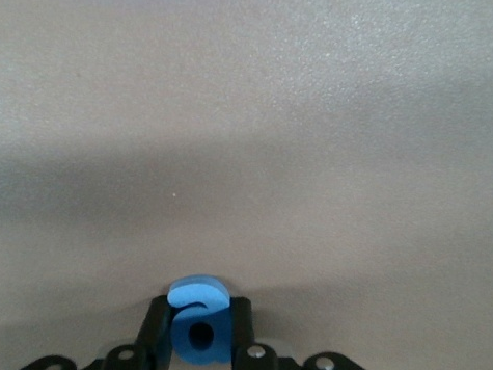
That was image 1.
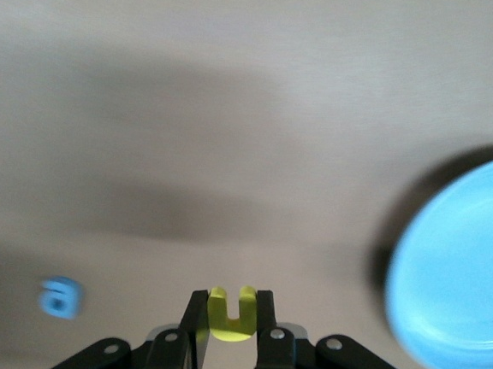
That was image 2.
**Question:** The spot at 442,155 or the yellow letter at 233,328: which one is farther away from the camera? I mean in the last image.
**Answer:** the spot at 442,155

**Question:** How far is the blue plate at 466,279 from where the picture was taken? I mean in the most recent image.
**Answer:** 259 millimetres

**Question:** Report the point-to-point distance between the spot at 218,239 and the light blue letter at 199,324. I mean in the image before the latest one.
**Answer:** 32 millimetres

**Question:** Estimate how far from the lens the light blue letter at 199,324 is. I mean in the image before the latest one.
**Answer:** 150 millimetres

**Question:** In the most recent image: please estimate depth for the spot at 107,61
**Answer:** 221 millimetres

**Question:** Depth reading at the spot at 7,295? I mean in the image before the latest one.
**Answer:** 151 millimetres

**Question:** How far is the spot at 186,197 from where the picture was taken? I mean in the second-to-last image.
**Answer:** 149 millimetres

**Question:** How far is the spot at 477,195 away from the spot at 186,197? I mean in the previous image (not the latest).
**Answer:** 110 millimetres

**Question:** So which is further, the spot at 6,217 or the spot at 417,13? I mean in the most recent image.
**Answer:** the spot at 6,217

